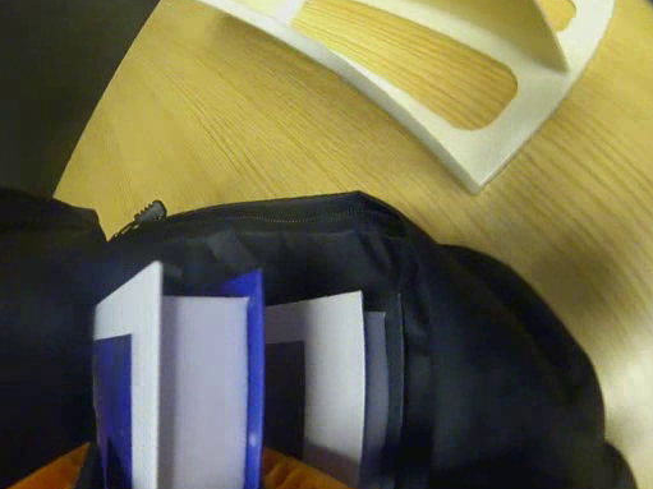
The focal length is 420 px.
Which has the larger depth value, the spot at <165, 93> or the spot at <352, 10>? The spot at <165, 93>.
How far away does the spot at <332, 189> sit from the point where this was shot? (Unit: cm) 22.8 cm.
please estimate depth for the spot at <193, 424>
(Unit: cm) 8.2 cm.
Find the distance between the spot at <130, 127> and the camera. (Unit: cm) 41.0 cm.
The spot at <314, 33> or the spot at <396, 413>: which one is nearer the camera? The spot at <396, 413>.
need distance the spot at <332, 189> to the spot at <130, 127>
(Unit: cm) 30.7 cm.
